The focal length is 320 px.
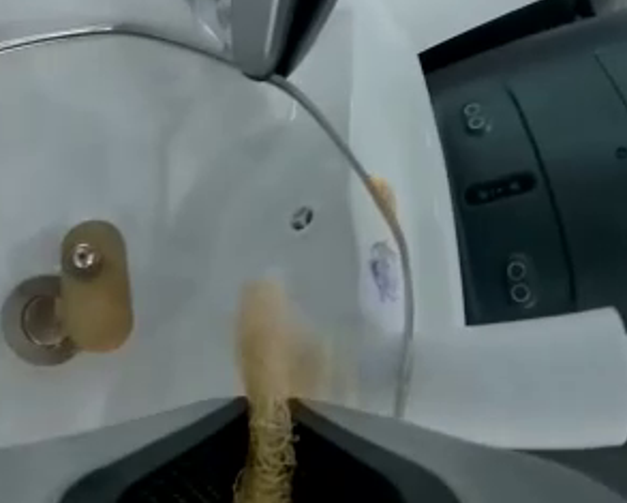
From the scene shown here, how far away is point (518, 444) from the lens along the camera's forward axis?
10.7 cm

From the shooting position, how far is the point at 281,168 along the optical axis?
235 mm

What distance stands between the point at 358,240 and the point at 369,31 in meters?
0.27

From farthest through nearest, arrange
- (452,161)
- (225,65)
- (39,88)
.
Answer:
1. (452,161)
2. (225,65)
3. (39,88)

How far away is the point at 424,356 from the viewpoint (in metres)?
0.14

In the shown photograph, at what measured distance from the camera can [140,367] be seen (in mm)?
197

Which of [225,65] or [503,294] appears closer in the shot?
[225,65]

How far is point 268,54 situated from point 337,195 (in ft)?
0.30

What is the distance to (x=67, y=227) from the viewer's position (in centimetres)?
18.5

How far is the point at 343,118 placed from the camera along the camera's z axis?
23.0cm

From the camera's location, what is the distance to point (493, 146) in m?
0.40

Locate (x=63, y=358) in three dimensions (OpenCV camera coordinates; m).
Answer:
(-0.166, 0.075, 0.174)

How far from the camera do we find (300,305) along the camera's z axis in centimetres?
17.6

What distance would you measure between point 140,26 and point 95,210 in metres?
0.14

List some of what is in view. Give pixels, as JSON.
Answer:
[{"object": "black appliance", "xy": [619, 170]}]

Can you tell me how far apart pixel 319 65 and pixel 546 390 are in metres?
0.29

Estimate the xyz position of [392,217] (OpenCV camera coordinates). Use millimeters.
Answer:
(57, -24, 228)

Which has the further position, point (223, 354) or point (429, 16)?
point (429, 16)
